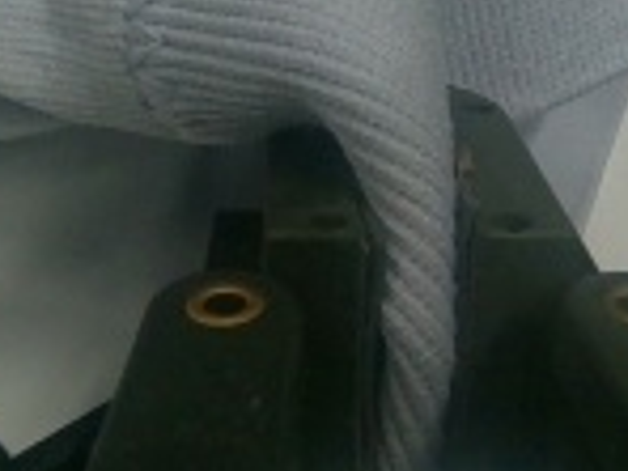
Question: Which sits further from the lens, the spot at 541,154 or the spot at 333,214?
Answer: The spot at 541,154.

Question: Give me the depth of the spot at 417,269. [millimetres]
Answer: 86 mm.

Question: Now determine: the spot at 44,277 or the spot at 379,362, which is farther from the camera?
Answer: The spot at 44,277.

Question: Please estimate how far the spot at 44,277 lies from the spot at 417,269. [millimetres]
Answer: 105 mm.

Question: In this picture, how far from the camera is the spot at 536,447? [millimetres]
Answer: 85 mm.

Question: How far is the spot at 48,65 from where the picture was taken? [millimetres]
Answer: 95 mm.

